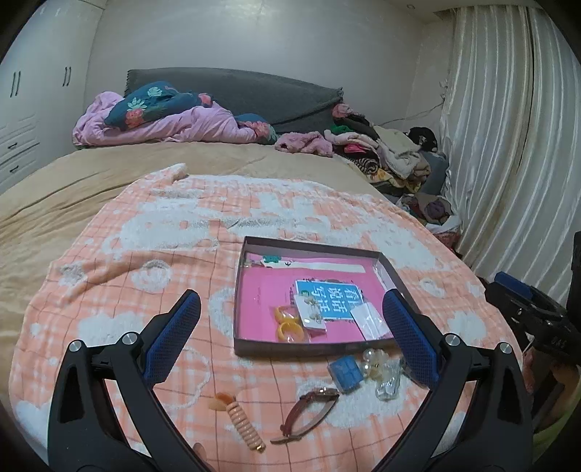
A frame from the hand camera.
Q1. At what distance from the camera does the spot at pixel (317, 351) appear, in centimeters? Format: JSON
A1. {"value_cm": 25.5}

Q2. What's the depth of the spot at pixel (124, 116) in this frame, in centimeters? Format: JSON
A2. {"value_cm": 93.8}

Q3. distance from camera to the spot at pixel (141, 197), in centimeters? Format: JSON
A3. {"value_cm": 52.1}

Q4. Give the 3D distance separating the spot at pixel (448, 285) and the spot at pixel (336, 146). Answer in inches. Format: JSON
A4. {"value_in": 64.0}

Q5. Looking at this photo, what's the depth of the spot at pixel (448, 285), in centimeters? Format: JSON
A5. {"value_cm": 46.0}

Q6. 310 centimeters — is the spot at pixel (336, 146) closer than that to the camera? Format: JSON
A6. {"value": true}

